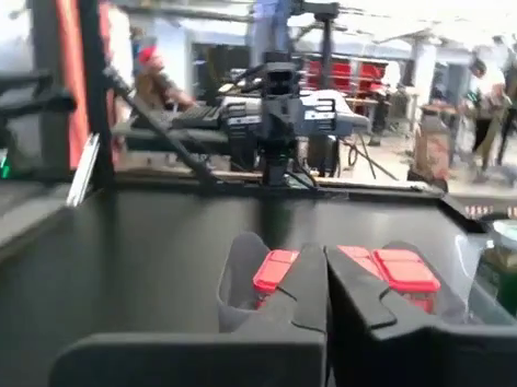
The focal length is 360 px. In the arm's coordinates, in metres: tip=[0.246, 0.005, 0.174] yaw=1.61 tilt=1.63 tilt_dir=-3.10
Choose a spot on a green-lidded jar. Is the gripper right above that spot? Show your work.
Green-lidded jar: pixel (508, 262)
Where the gripper would land: below the picture
Offset right in the picture ≈ 0.223 m
Offset up in the picture ≈ 0.221 m
Picture right, in the arm's axes = (cos(yaw), sin(yaw)) = (cos(1.61), sin(1.61)) = (-0.039, 0.999)
Picture up, in the arm's axes = (-sin(yaw), cos(yaw)) = (-0.999, -0.039)
Move = offset right × picture right + offset up × picture up = 0.223 × (-0.039, 0.999) + 0.221 × (-0.999, -0.039) = (-0.229, 0.214) m
Goal = tip + move = (0.246, 0.005) + (-0.229, 0.214) = (0.017, 0.219) m
Distance to move = √((-0.229)² + 0.214²) = 0.313 m
Lined up (within 0.02 m)? 0.313 ≥ 0.02, so no
